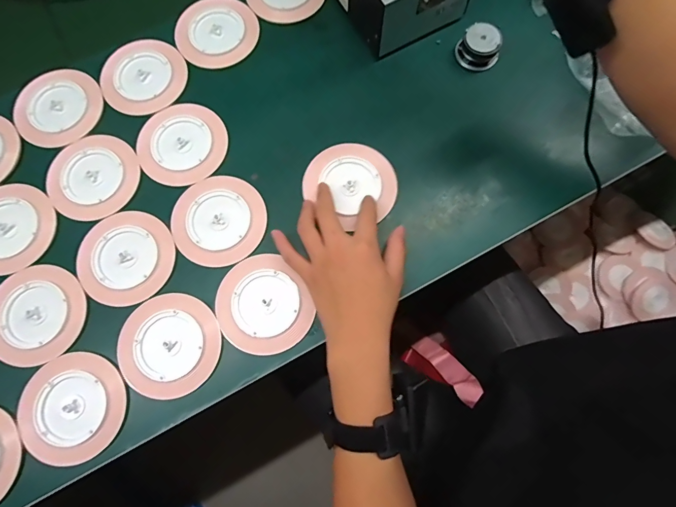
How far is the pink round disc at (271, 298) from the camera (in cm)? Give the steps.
Endpoints: (264, 253), (264, 356)
Real size ≈ 10.5 cm
Size in the image = 356 - 253 = 103 px
Focal length ≈ 390 px
Distance = focal length * real size / size in the image = 390 * 10.5 / 103 = 39.8 cm
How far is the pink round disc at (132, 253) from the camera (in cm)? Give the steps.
Endpoints: (76, 259), (175, 259)
Real size ≈ 10.4 cm
Size in the image = 175 - 76 = 99 px
Distance = focal length * real size / size in the image = 390 * 10.4 / 99 = 41.0 cm
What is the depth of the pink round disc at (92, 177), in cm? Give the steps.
Endpoints: (45, 178), (139, 178)
Real size ≈ 10.5 cm
Size in the image = 139 - 45 = 94 px
Distance = focal length * real size / size in the image = 390 * 10.5 / 94 = 43.6 cm
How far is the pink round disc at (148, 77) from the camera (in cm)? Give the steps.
Endpoints: (99, 77), (187, 77)
Real size ≈ 10.5 cm
Size in the image = 187 - 99 = 88 px
Distance = focal length * real size / size in the image = 390 * 10.5 / 88 = 46.5 cm
